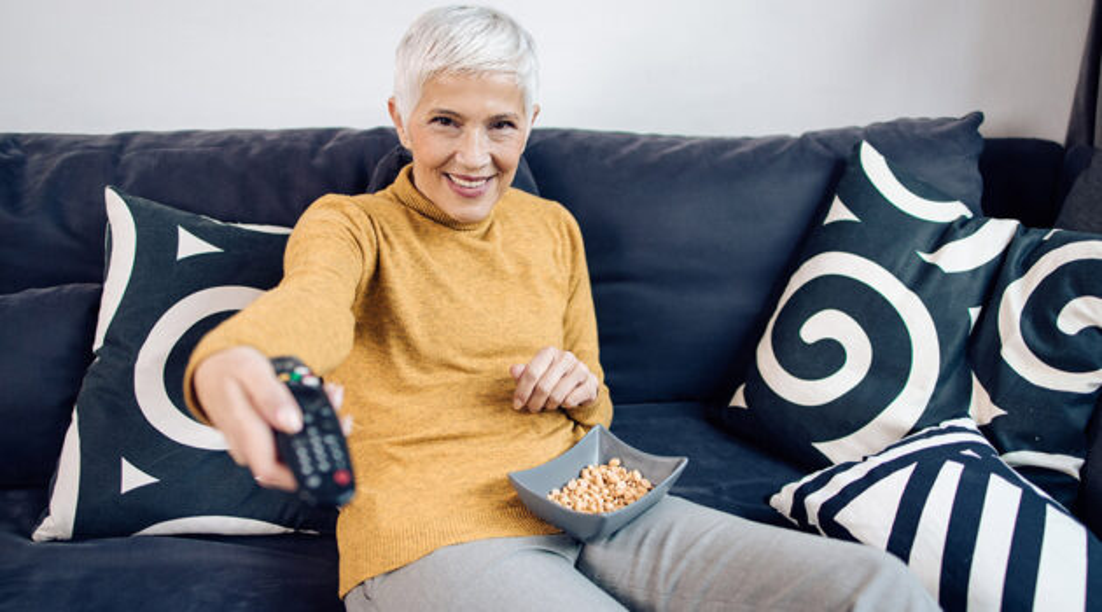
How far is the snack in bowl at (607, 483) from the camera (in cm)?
104.5
